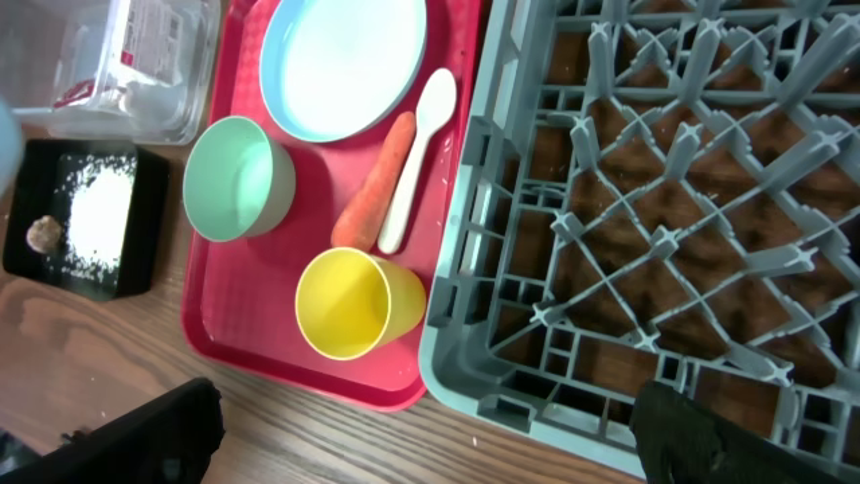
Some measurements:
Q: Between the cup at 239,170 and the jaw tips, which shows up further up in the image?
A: In the image, the cup at 239,170 appears further up.
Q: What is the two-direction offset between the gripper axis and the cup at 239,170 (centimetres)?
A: It's 19.7 centimetres left and 5.0 centimetres down.
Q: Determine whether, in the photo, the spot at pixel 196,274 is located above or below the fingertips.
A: In the photo, the spot at pixel 196,274 is above the fingertips.
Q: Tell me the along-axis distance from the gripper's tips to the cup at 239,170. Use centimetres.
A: 37.0 centimetres forward.
